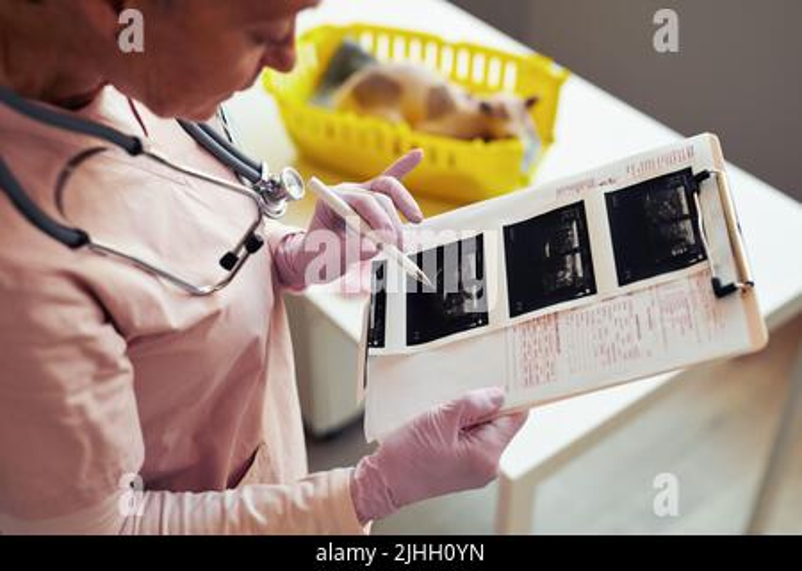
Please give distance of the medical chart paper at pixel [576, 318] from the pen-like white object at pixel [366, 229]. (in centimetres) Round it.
The distance is about 20 cm.

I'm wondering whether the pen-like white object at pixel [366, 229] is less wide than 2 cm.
yes

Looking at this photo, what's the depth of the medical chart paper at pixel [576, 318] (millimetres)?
The medical chart paper at pixel [576, 318] sits about 1045 mm away.

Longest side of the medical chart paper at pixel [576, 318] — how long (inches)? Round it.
11 in end to end.

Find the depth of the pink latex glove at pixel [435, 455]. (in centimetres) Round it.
105 cm from the camera.

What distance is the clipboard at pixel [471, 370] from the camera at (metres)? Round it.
About 1.07 m from the camera.

